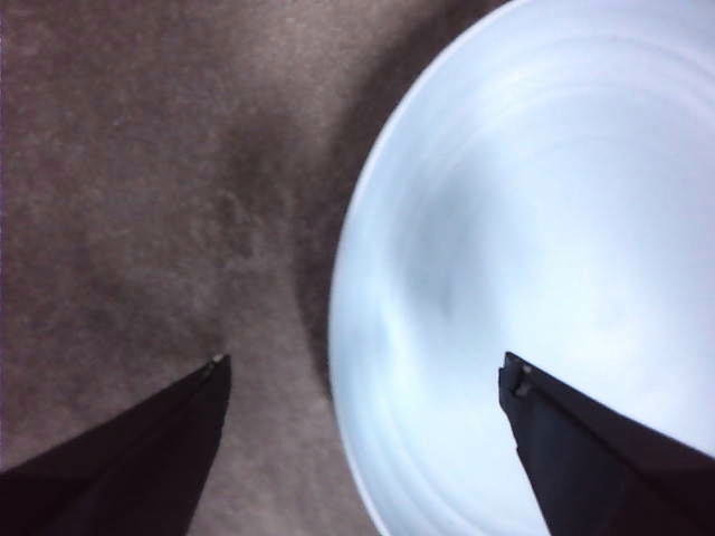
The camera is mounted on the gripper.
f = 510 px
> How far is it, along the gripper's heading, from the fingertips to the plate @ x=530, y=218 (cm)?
4.2 centimetres
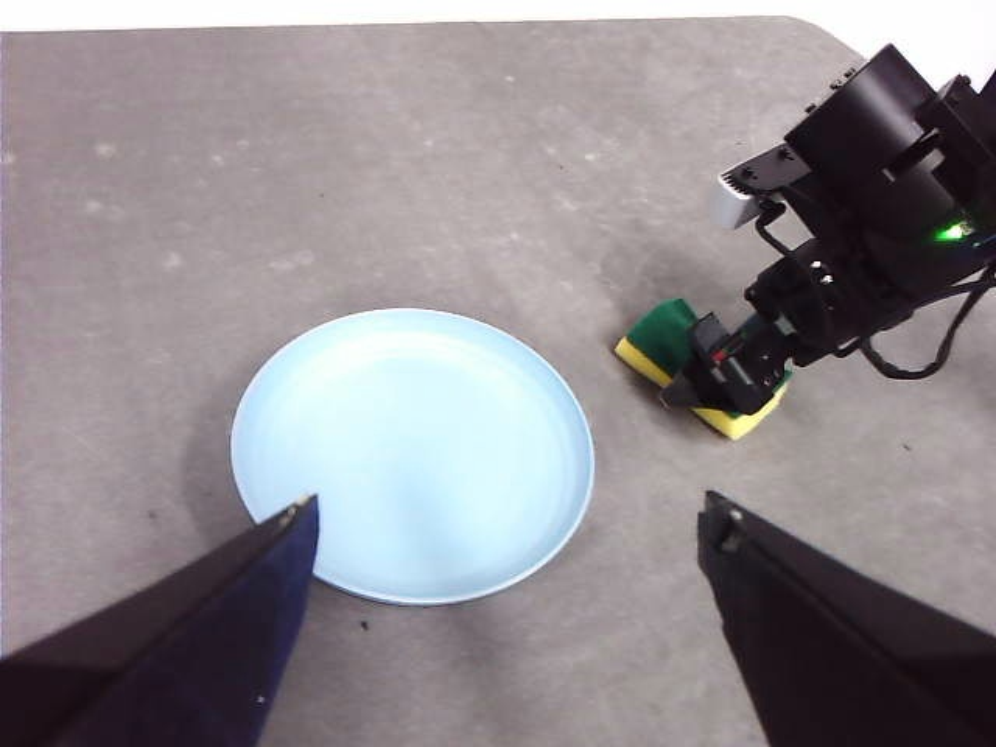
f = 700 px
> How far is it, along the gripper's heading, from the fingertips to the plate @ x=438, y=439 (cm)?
26.5 centimetres
